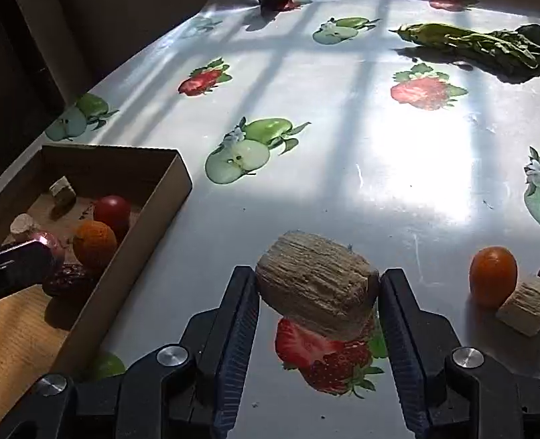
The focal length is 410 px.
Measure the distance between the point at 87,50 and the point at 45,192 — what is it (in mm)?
1919

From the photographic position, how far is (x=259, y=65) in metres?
0.47

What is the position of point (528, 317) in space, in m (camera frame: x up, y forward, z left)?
(-0.053, 0.174, -0.128)

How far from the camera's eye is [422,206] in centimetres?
26.8

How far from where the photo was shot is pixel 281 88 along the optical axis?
0.42m

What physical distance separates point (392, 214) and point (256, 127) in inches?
6.69

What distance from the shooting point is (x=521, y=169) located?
0.26m

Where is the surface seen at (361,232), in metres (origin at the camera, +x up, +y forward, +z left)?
(-0.009, 0.269, -0.060)

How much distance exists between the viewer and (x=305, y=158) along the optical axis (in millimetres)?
333

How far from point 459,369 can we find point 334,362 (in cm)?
15.3

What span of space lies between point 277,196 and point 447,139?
0.14 meters

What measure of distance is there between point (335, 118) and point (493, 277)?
0.22 meters

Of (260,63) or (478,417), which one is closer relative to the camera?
(478,417)

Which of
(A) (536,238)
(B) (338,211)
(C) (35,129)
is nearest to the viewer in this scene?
(A) (536,238)

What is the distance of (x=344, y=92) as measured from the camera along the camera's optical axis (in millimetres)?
387

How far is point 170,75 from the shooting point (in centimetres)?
52.8

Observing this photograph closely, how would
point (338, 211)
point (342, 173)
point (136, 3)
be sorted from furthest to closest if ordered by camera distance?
point (136, 3) > point (342, 173) > point (338, 211)

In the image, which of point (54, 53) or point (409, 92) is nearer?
point (409, 92)

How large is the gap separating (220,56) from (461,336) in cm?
46.8

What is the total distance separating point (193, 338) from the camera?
88 mm

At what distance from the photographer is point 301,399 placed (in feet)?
0.67

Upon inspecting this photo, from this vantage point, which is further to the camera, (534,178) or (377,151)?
(377,151)

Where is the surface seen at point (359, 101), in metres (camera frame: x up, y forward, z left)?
(0.111, 0.370, -0.084)
